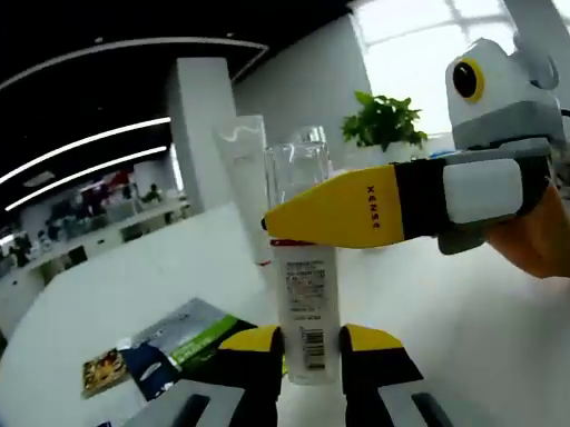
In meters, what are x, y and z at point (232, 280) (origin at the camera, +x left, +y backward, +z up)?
(0.070, -0.297, -0.088)

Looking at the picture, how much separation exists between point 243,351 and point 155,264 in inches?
17.36

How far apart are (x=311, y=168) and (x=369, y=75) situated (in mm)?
2662

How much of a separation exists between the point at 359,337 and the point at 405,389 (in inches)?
1.55

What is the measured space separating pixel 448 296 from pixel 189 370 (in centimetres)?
21.8

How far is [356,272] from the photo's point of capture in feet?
0.794

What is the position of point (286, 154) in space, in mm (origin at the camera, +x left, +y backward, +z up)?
(0, -98, 25)

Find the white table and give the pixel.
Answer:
[494,360]

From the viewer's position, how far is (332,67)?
7.860 feet

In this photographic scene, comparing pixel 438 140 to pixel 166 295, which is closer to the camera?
pixel 166 295

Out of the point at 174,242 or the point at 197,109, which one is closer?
the point at 174,242

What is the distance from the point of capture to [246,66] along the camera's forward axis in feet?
10.444

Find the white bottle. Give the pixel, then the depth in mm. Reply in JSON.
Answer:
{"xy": [305, 316], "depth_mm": 98}

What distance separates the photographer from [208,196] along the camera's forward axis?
8.760ft

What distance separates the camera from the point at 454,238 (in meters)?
0.077

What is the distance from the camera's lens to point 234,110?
2.847 meters

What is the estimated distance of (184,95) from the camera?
240.9 cm

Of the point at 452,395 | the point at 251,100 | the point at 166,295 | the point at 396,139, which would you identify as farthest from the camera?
the point at 251,100

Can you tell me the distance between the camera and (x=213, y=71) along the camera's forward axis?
2610mm
